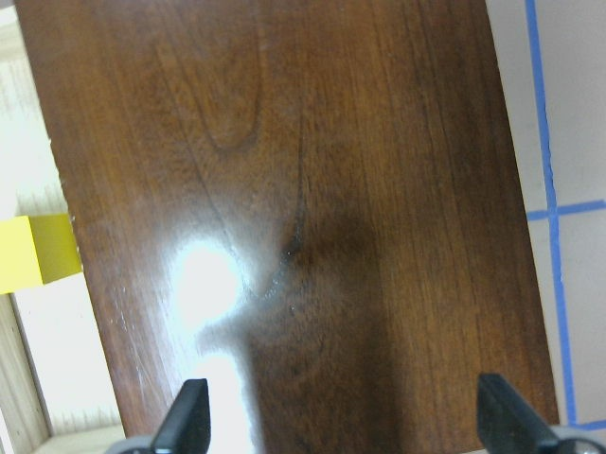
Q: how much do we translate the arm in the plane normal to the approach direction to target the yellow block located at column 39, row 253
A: left: 20 cm and up: 2 cm
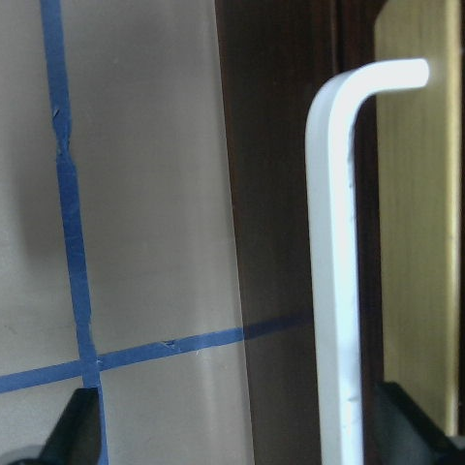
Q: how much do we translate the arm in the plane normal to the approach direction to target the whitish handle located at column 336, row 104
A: right: 2 cm and up: 10 cm
